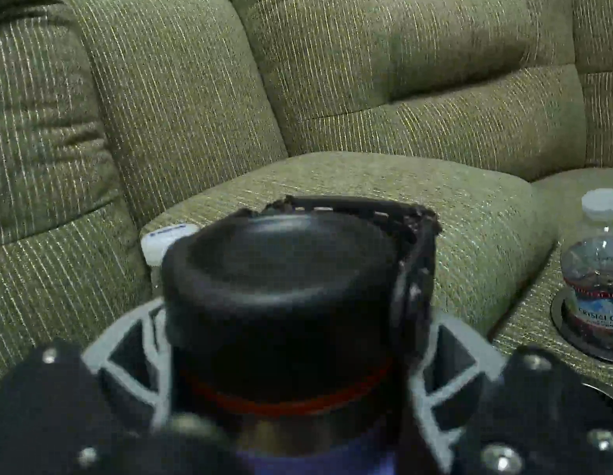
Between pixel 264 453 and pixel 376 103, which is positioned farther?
pixel 376 103

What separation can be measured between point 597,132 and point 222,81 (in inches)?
29.93

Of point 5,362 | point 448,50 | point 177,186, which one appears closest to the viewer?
point 5,362

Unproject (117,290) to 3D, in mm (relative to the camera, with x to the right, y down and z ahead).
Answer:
(-193, 57, 385)

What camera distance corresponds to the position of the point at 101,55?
46.5 centimetres

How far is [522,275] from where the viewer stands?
1.017 feet

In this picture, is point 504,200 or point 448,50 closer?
point 504,200

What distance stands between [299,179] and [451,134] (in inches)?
13.87

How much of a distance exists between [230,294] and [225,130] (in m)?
0.541

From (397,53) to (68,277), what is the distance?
57.3cm

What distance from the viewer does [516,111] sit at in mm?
656

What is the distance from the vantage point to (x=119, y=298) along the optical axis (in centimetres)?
38.3

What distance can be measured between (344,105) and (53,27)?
41.5 centimetres

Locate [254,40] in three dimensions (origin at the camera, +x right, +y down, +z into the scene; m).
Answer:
(-0.088, -0.333, 0.605)

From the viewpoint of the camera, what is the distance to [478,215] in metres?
0.304

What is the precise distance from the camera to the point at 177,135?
1.724ft

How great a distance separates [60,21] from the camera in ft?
1.223

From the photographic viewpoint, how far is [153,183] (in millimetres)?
509

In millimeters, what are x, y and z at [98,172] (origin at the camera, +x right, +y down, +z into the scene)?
(-228, -67, 395)

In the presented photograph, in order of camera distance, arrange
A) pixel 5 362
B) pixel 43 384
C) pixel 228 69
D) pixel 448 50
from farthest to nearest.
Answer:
pixel 448 50 > pixel 228 69 > pixel 5 362 > pixel 43 384

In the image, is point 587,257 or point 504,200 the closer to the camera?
point 587,257

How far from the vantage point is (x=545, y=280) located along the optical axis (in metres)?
0.342

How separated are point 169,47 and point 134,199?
0.233 metres
